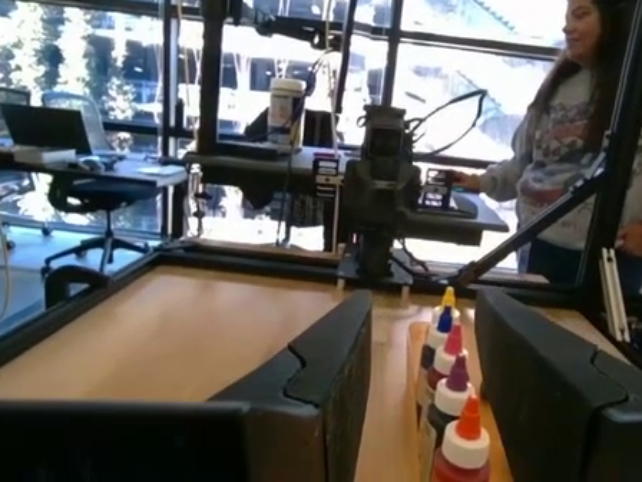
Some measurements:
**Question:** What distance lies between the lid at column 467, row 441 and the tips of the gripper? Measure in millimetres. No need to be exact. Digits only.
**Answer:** 197

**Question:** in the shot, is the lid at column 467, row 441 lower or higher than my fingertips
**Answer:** lower

